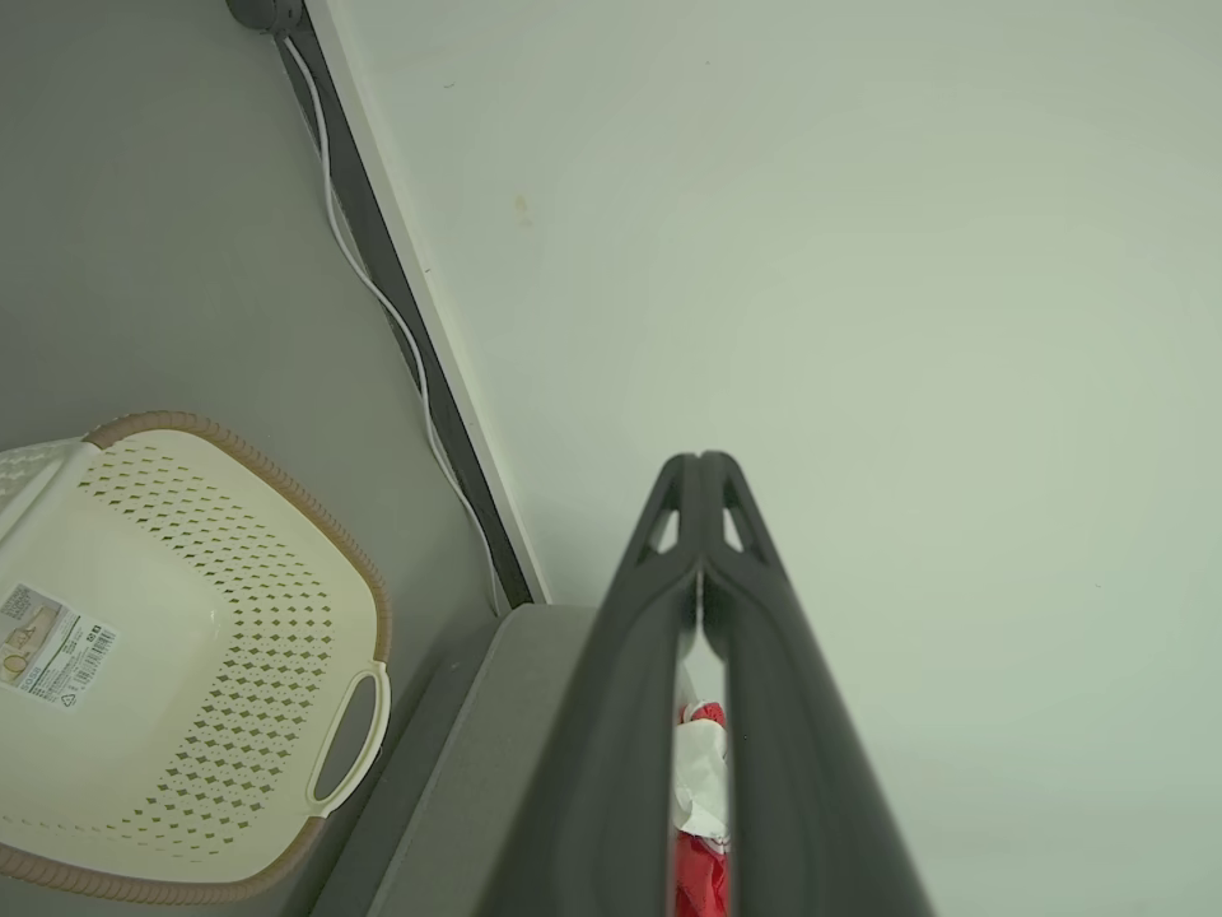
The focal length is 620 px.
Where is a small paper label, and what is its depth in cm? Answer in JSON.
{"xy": [41, 647], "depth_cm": 35.5}
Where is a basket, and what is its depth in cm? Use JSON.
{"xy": [125, 609], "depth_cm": 40.5}
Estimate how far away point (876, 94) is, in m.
0.483
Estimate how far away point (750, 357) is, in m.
0.645
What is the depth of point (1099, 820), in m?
1.064
